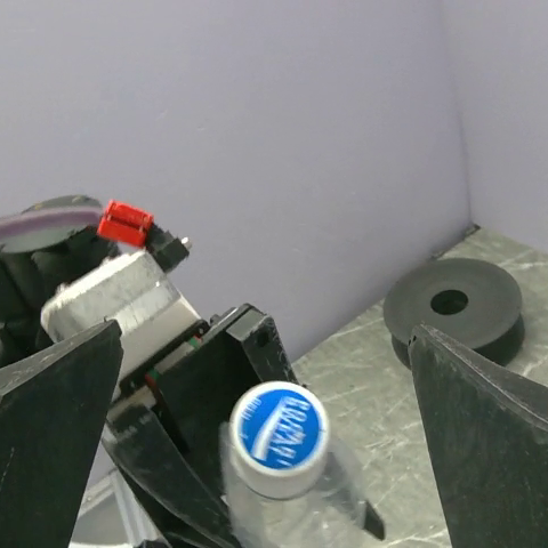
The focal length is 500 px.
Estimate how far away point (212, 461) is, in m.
0.250
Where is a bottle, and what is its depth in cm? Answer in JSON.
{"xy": [291, 467], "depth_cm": 15.3}
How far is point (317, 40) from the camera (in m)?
0.687
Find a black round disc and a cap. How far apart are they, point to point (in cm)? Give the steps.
Black round disc: at (459, 296), depth ≈ 75.2 cm
Cap: at (277, 422), depth ≈ 15.6 cm
Gap in the image plane ≈ 27.2 cm
Depth gap = 75.2 - 15.6 = 59.6 cm
Straight-line distance = √(gap in the image plane² + depth gap²) = √(27.2² + 59.6²) = 65.5 cm
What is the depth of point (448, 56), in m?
0.798
